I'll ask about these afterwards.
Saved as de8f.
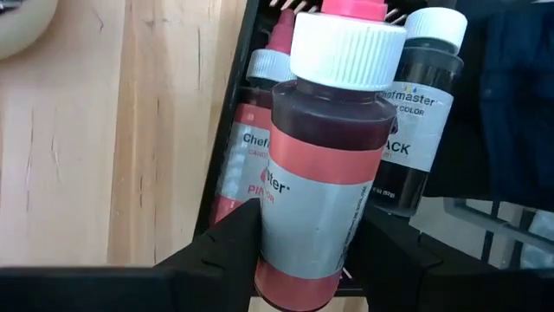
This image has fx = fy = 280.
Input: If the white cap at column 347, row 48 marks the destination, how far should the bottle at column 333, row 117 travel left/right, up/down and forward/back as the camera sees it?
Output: 0.2 cm right; 1.4 cm up; 0.4 cm back
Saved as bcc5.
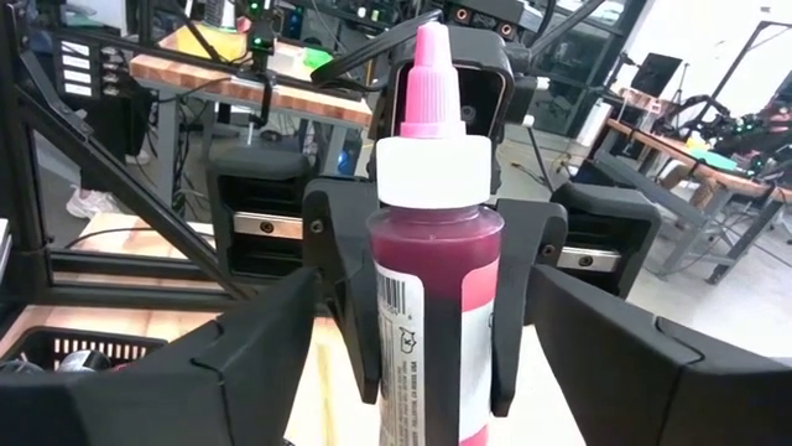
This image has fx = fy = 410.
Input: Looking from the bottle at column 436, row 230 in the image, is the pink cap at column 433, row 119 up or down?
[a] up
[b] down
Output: a
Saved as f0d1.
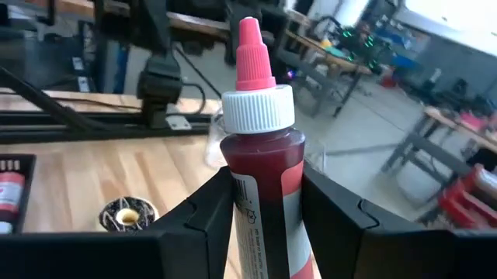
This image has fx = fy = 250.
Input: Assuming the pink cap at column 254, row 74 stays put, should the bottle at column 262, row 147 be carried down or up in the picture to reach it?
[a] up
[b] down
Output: a
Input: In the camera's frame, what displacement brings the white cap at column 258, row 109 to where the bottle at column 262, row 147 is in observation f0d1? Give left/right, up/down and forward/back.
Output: 0.2 cm right; 1.3 cm down; 0.0 cm forward
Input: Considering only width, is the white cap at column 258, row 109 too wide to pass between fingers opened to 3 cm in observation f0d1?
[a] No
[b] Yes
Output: a
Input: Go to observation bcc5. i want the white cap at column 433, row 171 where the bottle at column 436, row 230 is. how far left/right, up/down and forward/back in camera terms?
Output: 0.1 cm right; 1.3 cm down; 0.2 cm forward
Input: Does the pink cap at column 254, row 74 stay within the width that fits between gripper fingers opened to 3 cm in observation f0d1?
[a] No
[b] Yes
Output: b
